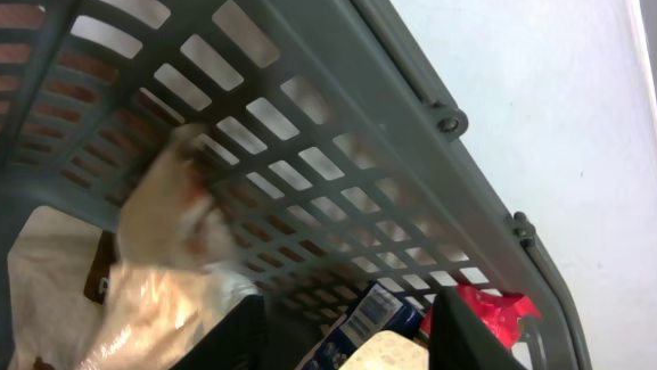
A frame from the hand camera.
The camera's distance to the spot at pixel 605,269 comes out to 0.402 m.
From the lens, the spot at pixel 142,142 is about 0.204 m away.
The depth of the spot at pixel 221,130 exceeds that of the spot at pixel 222,11 by 0.053 m.
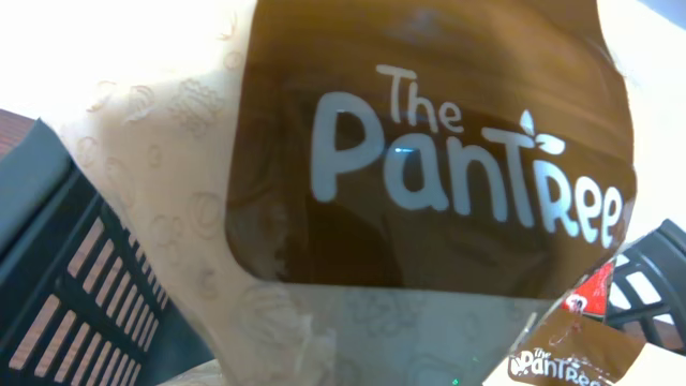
The camera's distance to the spot at pixel 650,312 comes out to 0.280 m.
From the lens, the spot at pixel 638,284 is about 0.287 m away.
The depth of the spot at pixel 63,361 exceeds that of the spot at pixel 30,234 by 0.042 m.
